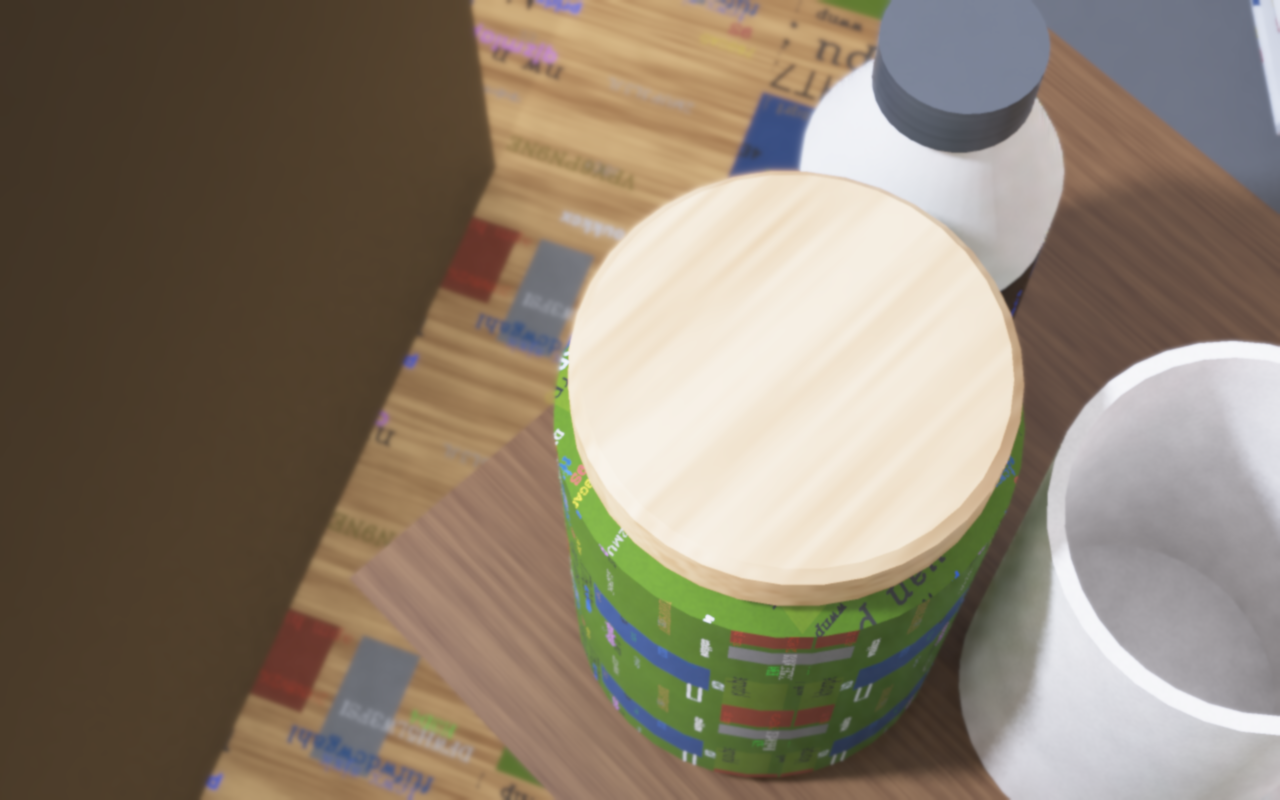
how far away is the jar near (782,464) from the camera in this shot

Around 31.0cm.

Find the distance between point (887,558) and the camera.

Around 30.5cm.

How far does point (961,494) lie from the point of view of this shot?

Around 30.8cm.

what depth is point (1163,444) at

Around 38.3cm.

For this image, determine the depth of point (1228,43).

Around 49.8cm.

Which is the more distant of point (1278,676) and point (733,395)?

Point (1278,676).

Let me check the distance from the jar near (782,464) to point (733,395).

Around 1.4cm.

